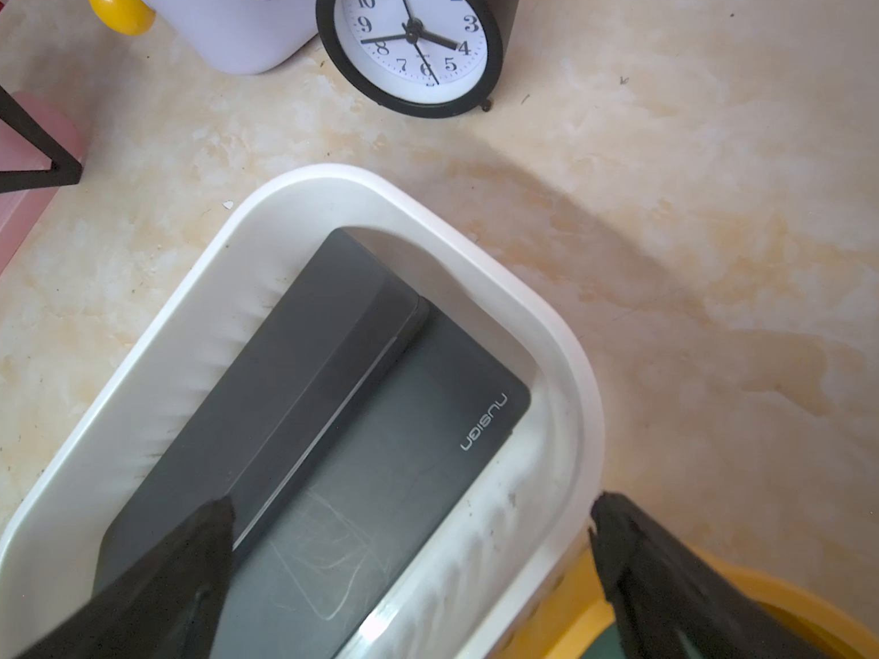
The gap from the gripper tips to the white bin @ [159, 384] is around 5.6 inches.
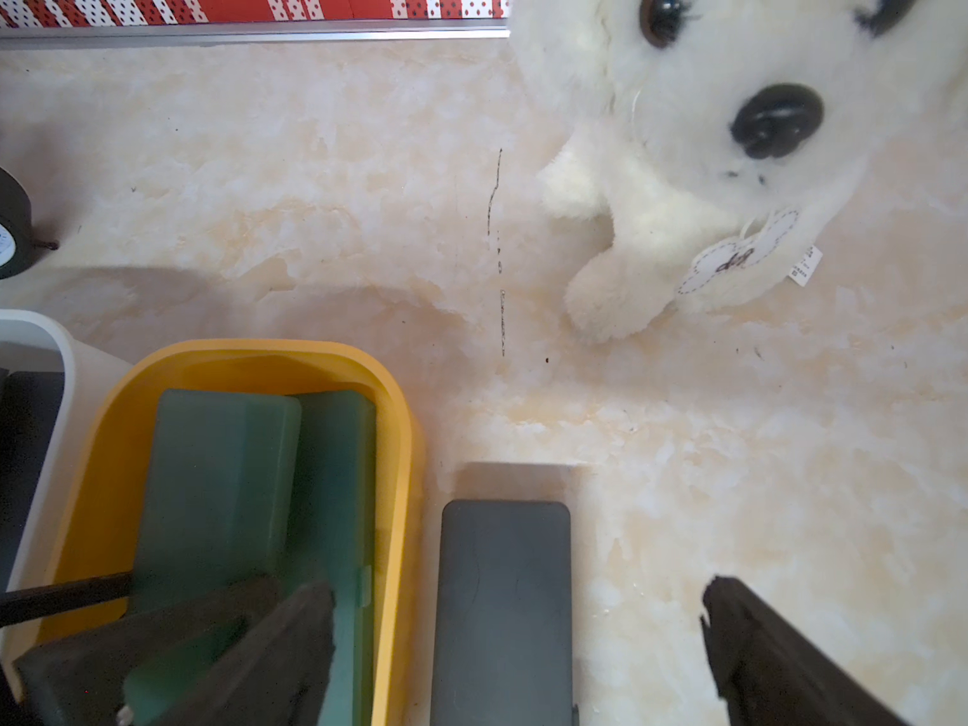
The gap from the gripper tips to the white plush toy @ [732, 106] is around 5.0 inches.
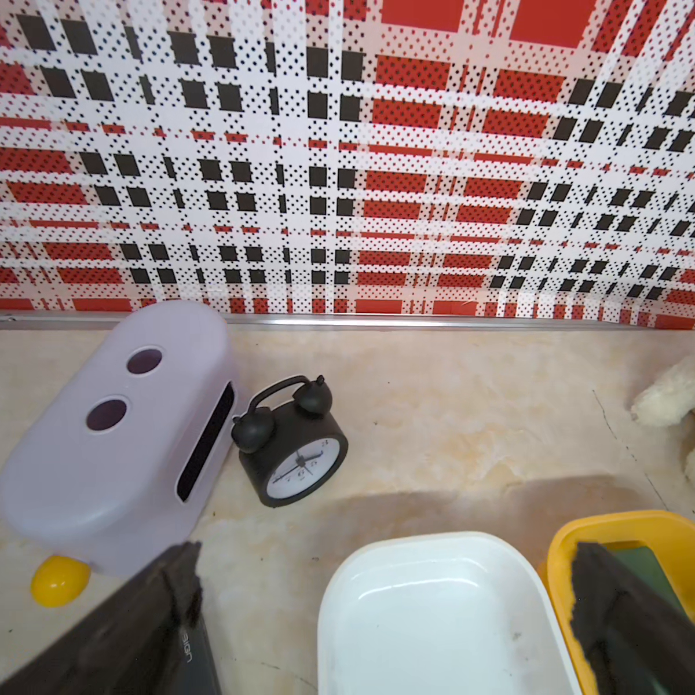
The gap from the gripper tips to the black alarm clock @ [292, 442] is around 9.0 inches.
